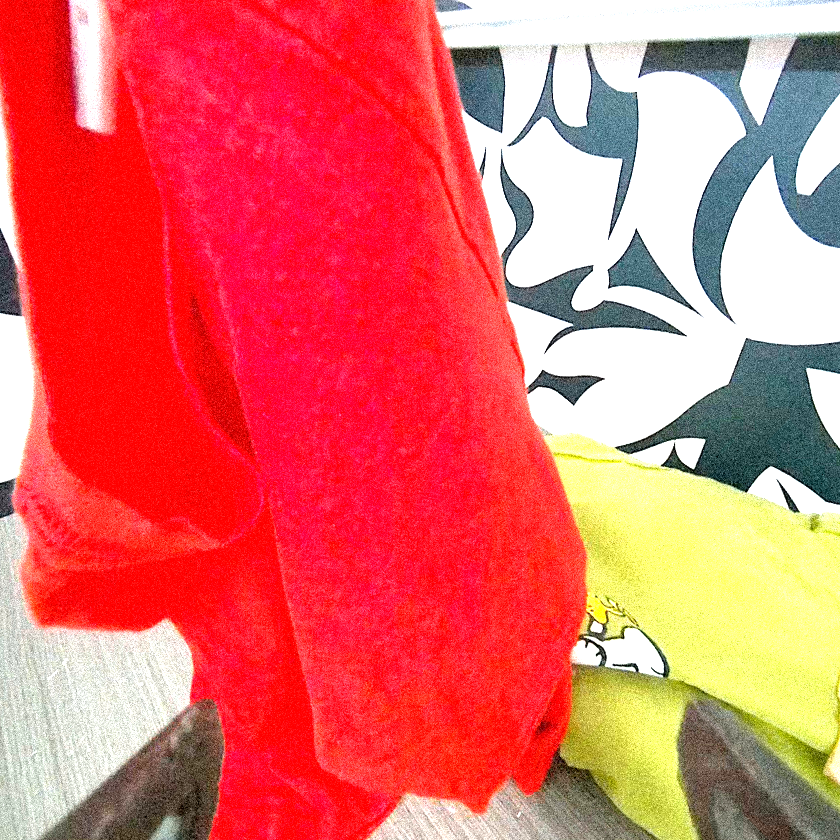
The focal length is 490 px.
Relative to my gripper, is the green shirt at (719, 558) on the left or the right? right
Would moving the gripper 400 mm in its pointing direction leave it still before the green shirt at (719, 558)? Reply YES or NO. NO.
